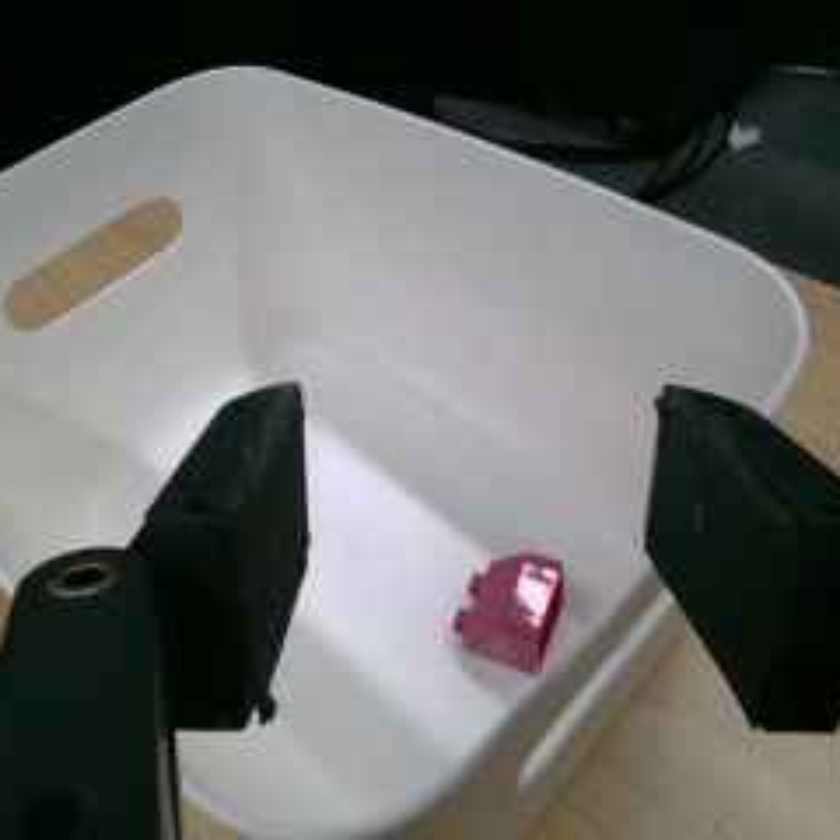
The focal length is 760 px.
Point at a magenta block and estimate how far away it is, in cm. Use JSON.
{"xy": [505, 628], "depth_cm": 26.5}
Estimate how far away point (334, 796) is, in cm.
25.9
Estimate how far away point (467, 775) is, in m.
0.126
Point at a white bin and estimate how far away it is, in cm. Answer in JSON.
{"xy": [400, 271], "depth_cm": 32.0}
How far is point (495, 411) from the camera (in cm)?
33.5
